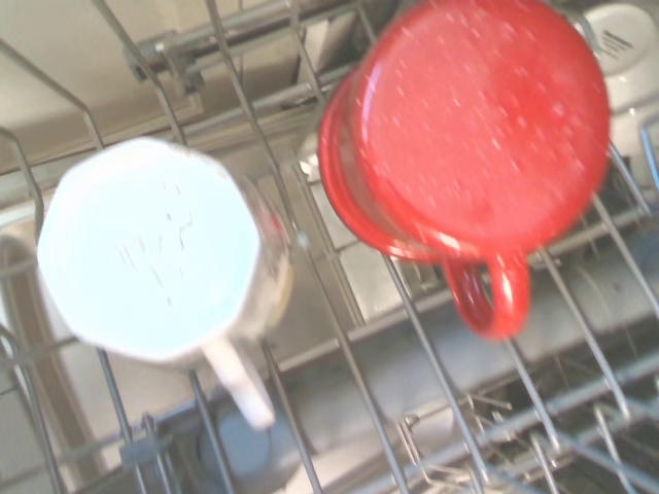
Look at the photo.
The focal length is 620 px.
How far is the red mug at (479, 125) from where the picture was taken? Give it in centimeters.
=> 18.2 cm
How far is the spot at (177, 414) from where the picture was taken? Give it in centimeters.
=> 25.9 cm
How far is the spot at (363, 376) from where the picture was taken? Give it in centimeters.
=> 26.6 cm
